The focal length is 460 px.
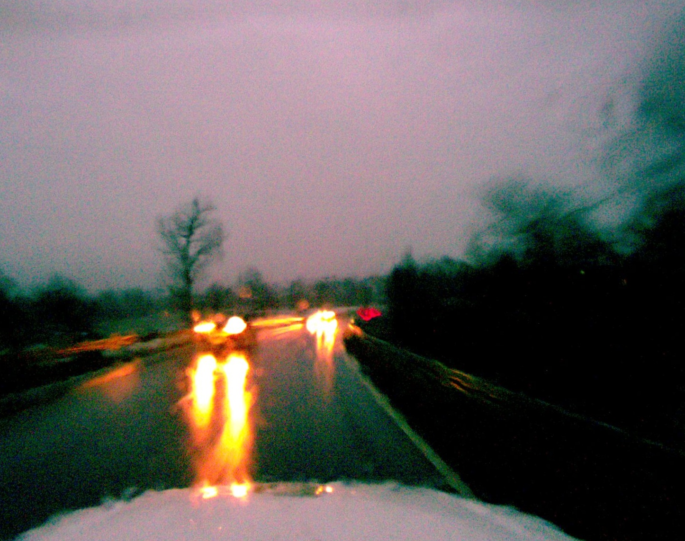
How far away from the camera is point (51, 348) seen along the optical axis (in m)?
9.86

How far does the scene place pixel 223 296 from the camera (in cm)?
4803

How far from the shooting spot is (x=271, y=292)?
62.9 metres

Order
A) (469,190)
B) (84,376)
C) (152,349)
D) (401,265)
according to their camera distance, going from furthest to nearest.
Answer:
(401,265), (152,349), (469,190), (84,376)

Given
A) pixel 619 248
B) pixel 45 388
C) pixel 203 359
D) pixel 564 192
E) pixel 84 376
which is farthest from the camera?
pixel 203 359

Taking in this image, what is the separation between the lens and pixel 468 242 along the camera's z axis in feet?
46.7

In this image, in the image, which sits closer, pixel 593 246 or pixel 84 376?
pixel 84 376

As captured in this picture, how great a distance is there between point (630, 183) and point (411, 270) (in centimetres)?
3132

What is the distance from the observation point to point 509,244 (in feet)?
42.3

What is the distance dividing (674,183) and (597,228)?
251 cm

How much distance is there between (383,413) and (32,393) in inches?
264

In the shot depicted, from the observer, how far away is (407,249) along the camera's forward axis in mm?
39443

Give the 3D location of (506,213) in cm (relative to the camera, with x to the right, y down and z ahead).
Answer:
(402, -135, 1251)

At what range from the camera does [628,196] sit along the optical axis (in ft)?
27.1

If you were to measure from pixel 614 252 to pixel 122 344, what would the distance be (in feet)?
42.8

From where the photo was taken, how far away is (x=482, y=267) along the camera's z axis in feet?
46.8

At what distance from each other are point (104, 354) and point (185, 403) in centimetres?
759

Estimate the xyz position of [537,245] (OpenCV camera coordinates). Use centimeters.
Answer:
(480, -55, 1253)

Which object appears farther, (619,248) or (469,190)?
(469,190)

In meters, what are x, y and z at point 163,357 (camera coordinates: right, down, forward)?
(-6.53, 3.09, 15.63)

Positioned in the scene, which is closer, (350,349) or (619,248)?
(619,248)

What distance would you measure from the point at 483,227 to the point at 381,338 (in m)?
4.20

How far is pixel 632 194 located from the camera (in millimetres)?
8424
